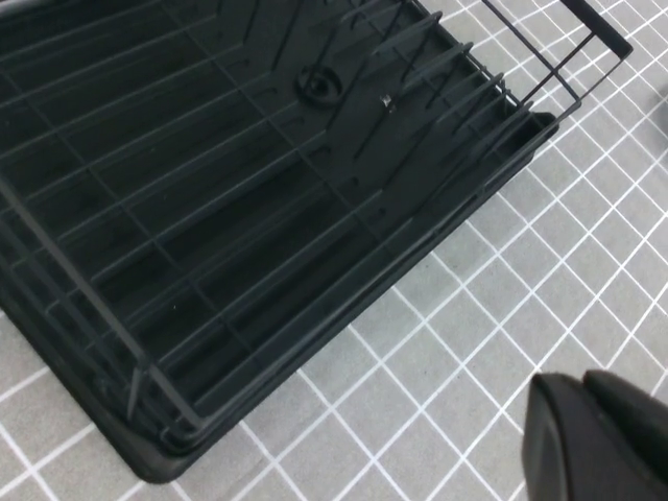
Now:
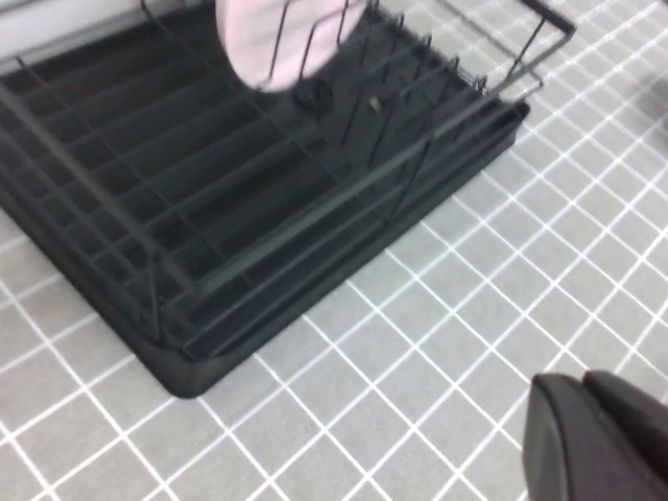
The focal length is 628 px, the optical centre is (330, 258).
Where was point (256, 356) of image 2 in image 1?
[242, 424]
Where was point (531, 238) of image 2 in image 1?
[546, 274]
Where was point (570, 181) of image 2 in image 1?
[588, 206]
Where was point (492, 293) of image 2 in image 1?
[504, 342]
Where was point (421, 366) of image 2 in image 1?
[427, 434]
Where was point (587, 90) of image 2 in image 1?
[606, 98]
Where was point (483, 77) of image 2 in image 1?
[501, 74]
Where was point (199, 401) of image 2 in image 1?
[174, 486]
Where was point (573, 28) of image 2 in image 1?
[627, 50]
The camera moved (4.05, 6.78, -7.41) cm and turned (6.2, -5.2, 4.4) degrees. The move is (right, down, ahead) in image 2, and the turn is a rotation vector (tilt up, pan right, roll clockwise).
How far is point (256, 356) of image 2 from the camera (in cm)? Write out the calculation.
Match in image 1: (242, 424)
Lens distortion: small
With the camera's turn undone = (242, 424) rotated by (-6.2, 5.2, -4.4) degrees = (313, 502)
Disparity in y = 502 - 356 = 146 px
Pixels from centre = 502 - 258 = 244 px
Depth = (focal length * move down - pixels from centre * move ahead) / disparity = (628 * 6.78 - 244 * (-7.41)) / 146 = (4257.84 - (-1808.04)) / 146 = 6065.88 / 146 = 41.5 cm
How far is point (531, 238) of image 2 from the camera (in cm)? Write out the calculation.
Match in image 1: (546, 274)
Lens distortion: small
With the camera's turn undone = (546, 274) rotated by (-6.2, 5.2, -4.4) degrees = (617, 325)
Disparity in y = 325 - 238 = 87 px
Pixels from centre = 325 - 258 = 67 px
Depth = (focal length * move down - pixels from centre * move ahead) / disparity = (628 * 6.78 - 67 * (-7.41)) / 87 = (4257.84 - (-496.47)) / 87 = 4754.31 / 87 = 54.6 cm
